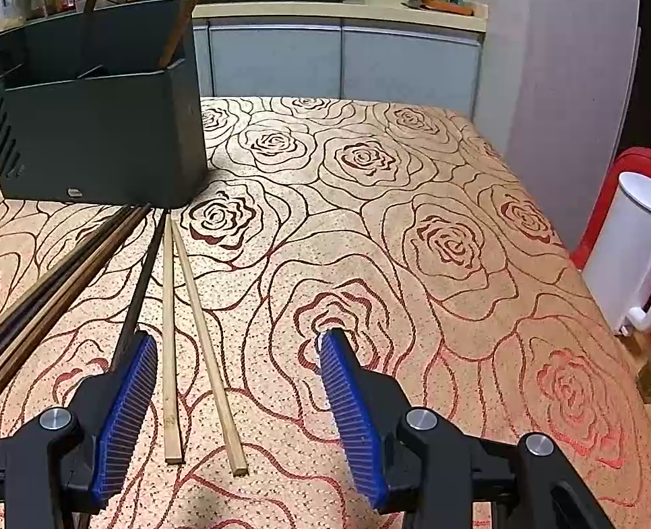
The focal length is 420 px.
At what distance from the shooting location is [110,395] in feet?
0.27

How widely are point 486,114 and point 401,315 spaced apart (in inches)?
36.49

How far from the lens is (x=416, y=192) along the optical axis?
35.9 cm

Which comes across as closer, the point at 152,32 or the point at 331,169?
the point at 152,32

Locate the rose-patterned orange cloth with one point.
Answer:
(412, 228)

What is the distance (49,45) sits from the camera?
259 mm

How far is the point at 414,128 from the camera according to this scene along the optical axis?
486 millimetres

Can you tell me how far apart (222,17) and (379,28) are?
1.393ft

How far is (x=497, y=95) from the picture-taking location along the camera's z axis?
2.933ft

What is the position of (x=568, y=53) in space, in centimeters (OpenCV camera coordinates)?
(55.3, -42.7, 70.0)

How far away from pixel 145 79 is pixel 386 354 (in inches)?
9.26

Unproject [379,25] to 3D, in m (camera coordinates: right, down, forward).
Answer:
(0.167, -0.612, 0.952)

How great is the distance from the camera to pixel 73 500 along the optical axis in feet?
0.18

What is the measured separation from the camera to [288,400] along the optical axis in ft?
0.64

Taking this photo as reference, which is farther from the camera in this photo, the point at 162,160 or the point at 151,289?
the point at 162,160

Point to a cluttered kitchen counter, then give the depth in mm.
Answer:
[344, 6], 924 mm

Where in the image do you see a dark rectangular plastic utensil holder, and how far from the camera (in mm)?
[102, 134], 274 mm

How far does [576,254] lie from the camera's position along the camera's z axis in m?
0.77

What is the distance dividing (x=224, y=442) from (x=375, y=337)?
0.10 metres

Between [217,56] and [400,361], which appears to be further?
[217,56]
